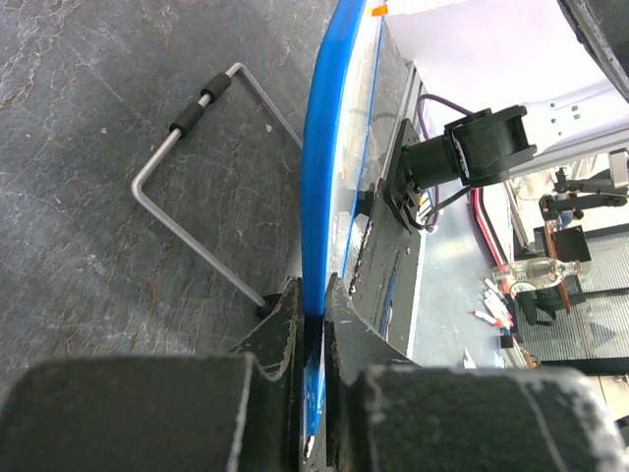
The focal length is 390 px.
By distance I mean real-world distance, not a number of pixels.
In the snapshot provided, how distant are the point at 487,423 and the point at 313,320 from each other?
3.01 inches

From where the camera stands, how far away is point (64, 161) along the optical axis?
17.3 centimetres

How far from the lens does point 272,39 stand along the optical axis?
1.117 ft

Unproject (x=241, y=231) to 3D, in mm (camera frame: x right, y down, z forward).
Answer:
(-53, -4, 256)

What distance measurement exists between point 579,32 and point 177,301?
23.8 centimetres

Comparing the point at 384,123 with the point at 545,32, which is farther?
the point at 545,32

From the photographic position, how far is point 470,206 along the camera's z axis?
84.6 centimetres

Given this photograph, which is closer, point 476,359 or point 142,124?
point 142,124

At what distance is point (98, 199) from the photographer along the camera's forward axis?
18.3 cm

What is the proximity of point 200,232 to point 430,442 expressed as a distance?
217 mm

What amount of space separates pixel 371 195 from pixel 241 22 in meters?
0.212

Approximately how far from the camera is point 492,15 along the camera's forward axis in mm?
642

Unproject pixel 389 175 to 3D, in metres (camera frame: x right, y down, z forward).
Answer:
(0.087, -0.077, 0.485)

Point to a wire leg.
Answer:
(181,231)

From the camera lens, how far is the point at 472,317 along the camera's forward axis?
2.170 ft

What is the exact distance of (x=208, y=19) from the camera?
27.7cm

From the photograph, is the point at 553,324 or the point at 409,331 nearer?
the point at 409,331

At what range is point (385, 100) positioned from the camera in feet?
1.825
